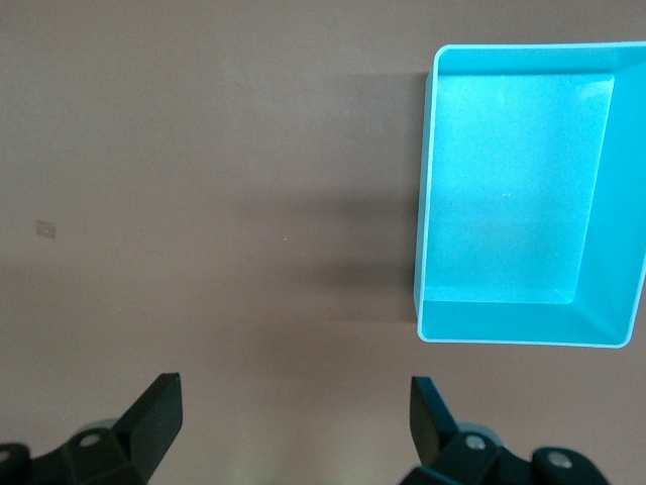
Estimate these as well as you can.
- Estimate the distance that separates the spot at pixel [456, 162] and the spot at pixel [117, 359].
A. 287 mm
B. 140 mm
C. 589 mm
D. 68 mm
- C
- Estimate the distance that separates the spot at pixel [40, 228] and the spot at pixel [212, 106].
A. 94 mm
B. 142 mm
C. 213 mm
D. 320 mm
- D
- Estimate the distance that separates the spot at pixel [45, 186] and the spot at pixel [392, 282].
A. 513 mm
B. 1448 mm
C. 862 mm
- A
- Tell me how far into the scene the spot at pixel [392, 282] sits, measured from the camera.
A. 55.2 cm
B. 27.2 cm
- A
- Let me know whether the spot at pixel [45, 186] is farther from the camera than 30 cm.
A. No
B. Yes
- B
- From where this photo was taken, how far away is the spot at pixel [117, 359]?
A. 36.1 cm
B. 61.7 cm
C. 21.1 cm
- B
